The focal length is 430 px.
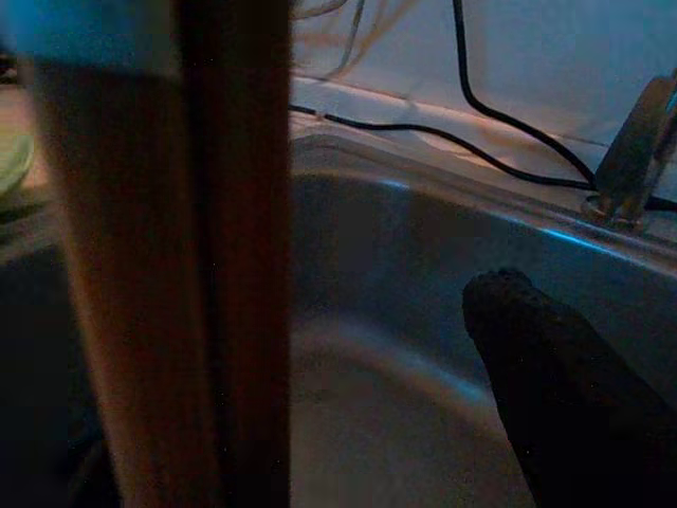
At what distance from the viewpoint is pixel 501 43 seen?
337 mm

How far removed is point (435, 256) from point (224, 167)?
11.73 inches

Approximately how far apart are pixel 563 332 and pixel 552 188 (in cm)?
29.9

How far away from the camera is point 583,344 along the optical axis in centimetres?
7.2

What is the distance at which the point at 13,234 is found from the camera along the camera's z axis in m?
0.211

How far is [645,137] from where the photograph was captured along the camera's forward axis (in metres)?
0.245

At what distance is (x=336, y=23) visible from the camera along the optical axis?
422mm

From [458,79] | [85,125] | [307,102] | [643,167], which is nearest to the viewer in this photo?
[85,125]

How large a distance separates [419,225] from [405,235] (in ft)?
0.046

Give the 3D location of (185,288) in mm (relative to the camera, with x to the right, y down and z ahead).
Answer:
(-17, 5, 49)

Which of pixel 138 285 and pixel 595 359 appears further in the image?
pixel 595 359

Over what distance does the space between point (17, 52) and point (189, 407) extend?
0.042 metres

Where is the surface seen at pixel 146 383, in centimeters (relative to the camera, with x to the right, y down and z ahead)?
(-2.3, 1.7, 5.1)

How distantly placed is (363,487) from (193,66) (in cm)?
31.0

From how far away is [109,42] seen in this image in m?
0.040

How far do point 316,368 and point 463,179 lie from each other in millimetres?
200

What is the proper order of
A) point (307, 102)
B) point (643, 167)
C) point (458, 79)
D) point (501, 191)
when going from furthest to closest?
1. point (307, 102)
2. point (458, 79)
3. point (501, 191)
4. point (643, 167)

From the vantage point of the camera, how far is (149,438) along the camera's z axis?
2.09 inches

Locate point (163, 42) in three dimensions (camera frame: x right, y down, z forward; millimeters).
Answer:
(-17, -20, 41)

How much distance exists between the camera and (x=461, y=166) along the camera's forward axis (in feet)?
1.200

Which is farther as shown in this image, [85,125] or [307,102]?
[307,102]

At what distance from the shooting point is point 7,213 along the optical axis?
0.732 ft

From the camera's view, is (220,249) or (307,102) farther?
(307,102)
